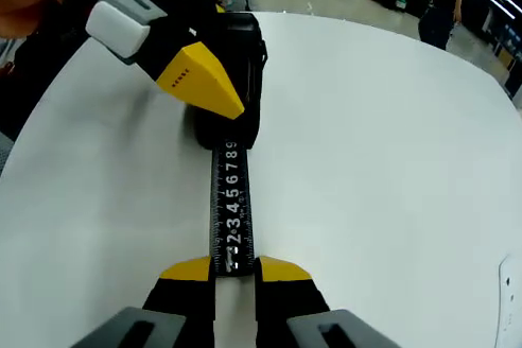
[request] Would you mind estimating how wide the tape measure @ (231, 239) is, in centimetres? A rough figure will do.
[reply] About 2 centimetres.
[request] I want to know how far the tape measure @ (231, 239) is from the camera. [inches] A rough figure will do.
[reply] About 5 inches.
